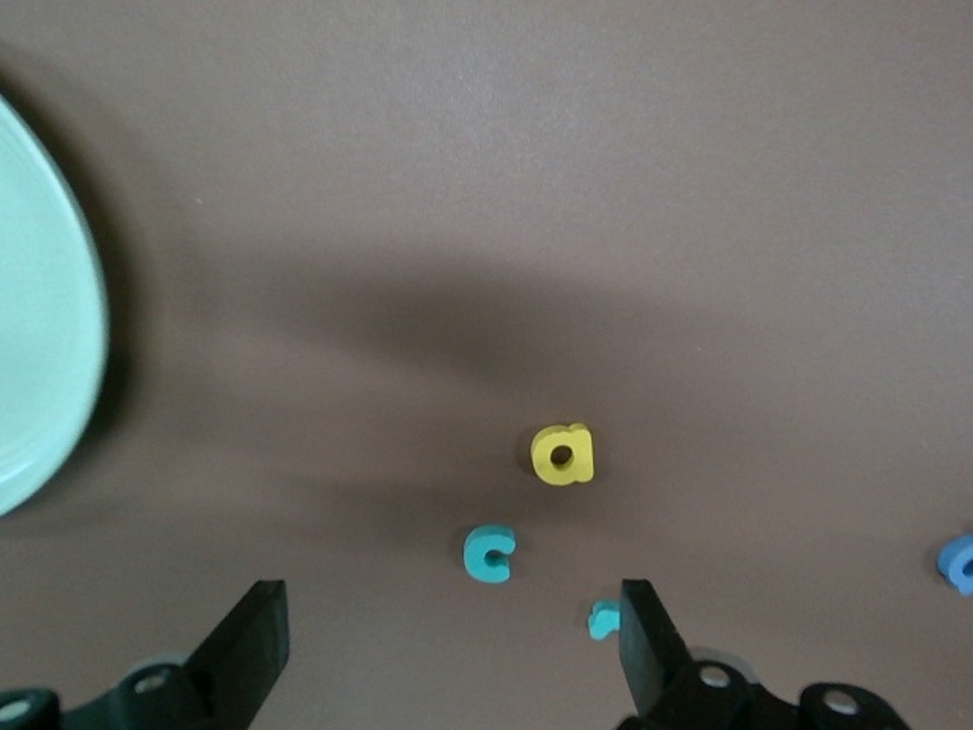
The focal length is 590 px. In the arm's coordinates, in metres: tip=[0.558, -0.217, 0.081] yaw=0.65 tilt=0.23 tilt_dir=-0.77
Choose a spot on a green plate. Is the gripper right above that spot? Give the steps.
Green plate: pixel (52, 285)
Spot straight below the gripper: (458, 452)
Gap right in the picture ≈ -0.150 m
Gap up in the picture ≈ 0.076 m
Picture right, in the arm's axes = (cos(yaw), sin(yaw)) = (cos(0.65), sin(0.65)) = (0.796, 0.605)
Picture up, in the arm's axes = (-sin(yaw), cos(yaw)) = (-0.605, 0.796)
Move = gap right * picture right + gap up * picture up = -0.150 * (0.796, 0.605) + 0.076 * (-0.605, 0.796) = (-0.165, -0.030) m
New position = tip + move = (0.558, -0.217) + (-0.165, -0.030) = (0.393, -0.247) m
Distance to move = sqrt((-0.165)^2 + (-0.030)^2) = 0.168 m
Lined up (within 0.02 m)? 0.168 >= 0.02, so no
